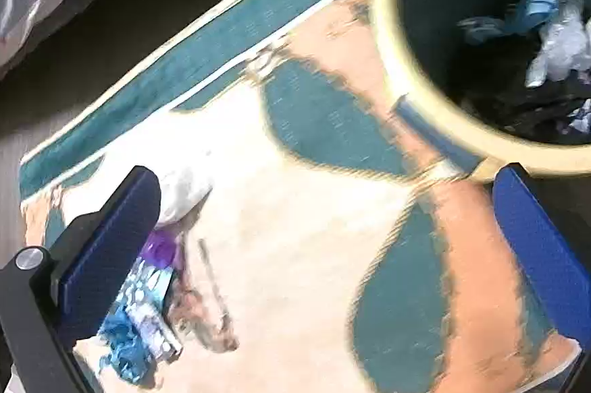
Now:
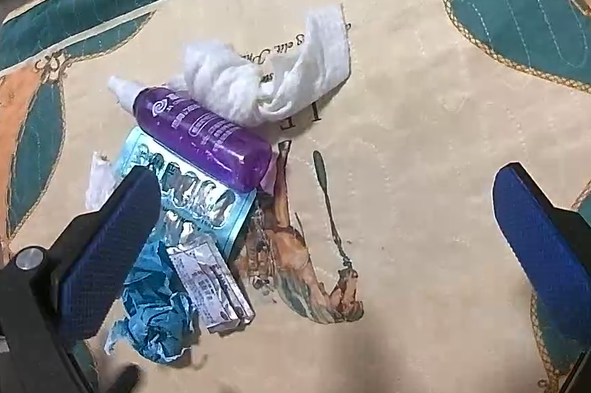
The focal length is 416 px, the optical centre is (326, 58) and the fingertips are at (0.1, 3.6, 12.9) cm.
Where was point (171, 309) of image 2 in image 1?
[134, 345]
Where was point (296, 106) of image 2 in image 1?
[179, 213]
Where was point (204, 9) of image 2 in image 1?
[131, 148]
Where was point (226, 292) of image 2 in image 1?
[162, 333]
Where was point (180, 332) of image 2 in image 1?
[142, 361]
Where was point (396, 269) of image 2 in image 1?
[253, 316]
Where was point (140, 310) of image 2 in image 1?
[116, 348]
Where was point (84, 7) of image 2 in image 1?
[65, 153]
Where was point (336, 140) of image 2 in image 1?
[209, 232]
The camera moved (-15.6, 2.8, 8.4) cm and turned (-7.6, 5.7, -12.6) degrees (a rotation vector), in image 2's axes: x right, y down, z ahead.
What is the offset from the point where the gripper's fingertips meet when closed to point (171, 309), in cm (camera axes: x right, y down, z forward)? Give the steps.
Match in image 1: (134, 345)
Lens distortion: too large to triangulate
Estimated depth ≈ 19.8 cm
Right of the camera ≈ -9.0 cm
Down from the camera ≈ 14.7 cm
Offset = (right, down, depth) - fingertips = (-9.0, 14.7, 19.8) - (0.1, 3.6, 12.9) = (-9.1, 11.1, 6.9) cm
Between the fingers? no
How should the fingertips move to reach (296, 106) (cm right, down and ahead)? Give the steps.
Match in image 1: (179, 213)
Lens distortion: too large to triangulate
Estimated depth ≈ 22.4 cm
Right of the camera = (x - centre x) · depth / focal length = (296 - 326) · 22.4 / 416 = -1.6 cm
Down from the camera = (y - centre y) · depth / focal length = (106 - 58) · 22.4 / 416 = 2.6 cm
Offset = (right, down, depth) - fingertips = (-1.6, 2.6, 22.4) - (0.1, 3.6, 12.9) = (-1.7, -1.0, 9.5) cm
Between the fingers? no
